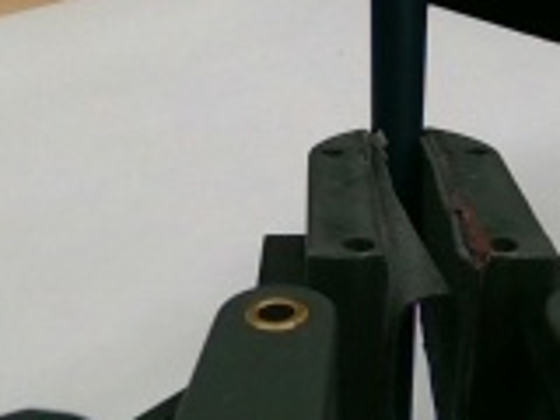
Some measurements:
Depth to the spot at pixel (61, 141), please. 34 cm
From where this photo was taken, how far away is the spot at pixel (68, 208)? 30 cm
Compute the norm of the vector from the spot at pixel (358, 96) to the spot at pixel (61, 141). 15 cm
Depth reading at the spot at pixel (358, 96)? 40 cm
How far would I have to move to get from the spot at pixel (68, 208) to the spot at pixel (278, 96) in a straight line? 14 cm
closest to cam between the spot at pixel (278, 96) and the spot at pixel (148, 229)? the spot at pixel (148, 229)
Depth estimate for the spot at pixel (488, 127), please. 38 cm
